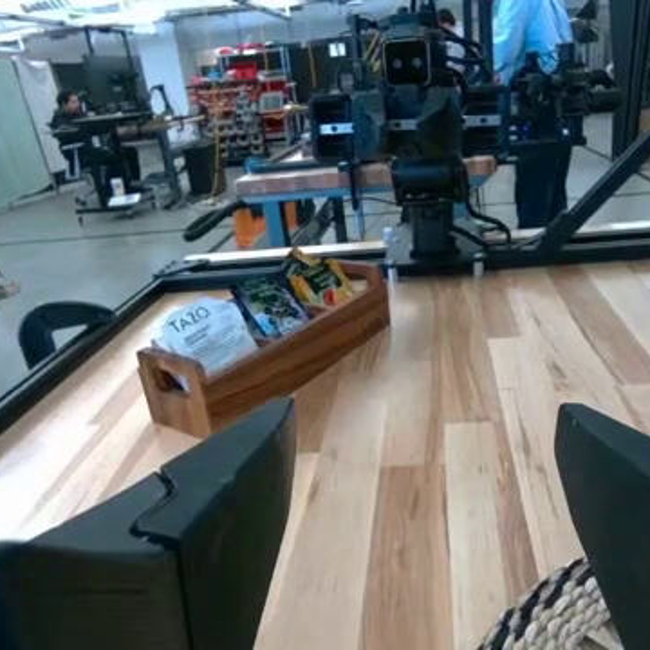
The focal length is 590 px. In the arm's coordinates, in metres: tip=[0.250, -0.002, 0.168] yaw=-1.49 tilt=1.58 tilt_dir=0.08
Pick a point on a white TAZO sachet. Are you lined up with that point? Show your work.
White TAZO sachet: pixel (206, 334)
Where the gripper would land if lowered vertically: below the picture
Gap right in the picture ≈ -0.160 m
Gap up in the picture ≈ 0.332 m
Picture right, in the arm's axes = (cos(yaw), sin(yaw)) = (cos(-1.49), sin(-1.49)) = (0.081, -0.997)
Picture up, in the arm's axes = (-sin(yaw), cos(yaw)) = (0.997, 0.081)
Move = gap right × picture right + gap up × picture up = -0.160 × (0.081, -0.997) + 0.332 × (0.997, 0.081) = (0.318, 0.186) m
New position = tip + move = (0.250, -0.002) + (0.318, 0.186) = (0.568, 0.184) m
Length of the move = √(0.318² + 0.186²) = 0.368 m
Lined up (within 0.02 m)? 0.368 ≥ 0.02, so no
